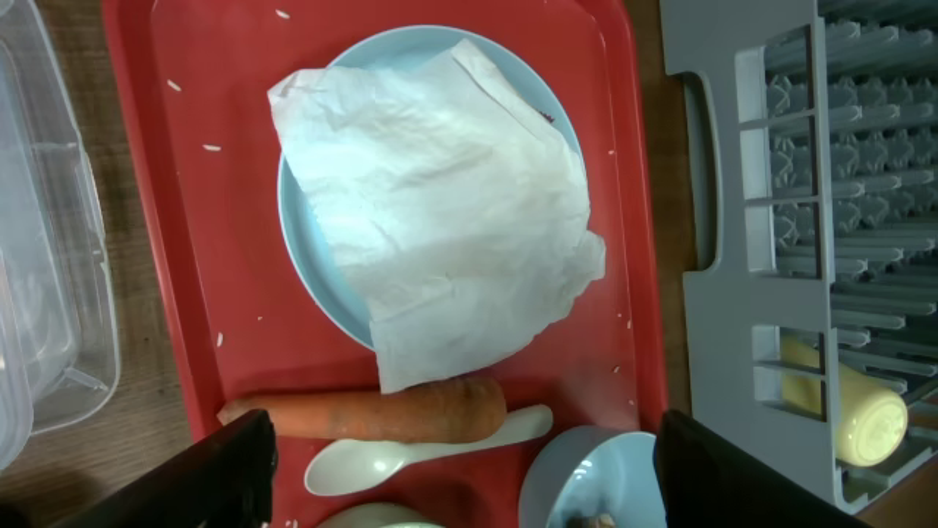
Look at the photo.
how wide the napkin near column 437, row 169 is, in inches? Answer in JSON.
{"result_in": 5.2}
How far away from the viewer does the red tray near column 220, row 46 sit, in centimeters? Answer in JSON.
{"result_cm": 22.5}
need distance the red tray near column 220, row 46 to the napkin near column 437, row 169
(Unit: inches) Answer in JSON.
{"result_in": 4.7}
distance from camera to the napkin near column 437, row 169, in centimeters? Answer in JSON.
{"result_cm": 23.6}
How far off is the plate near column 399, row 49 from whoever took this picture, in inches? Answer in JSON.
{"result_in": 9.5}
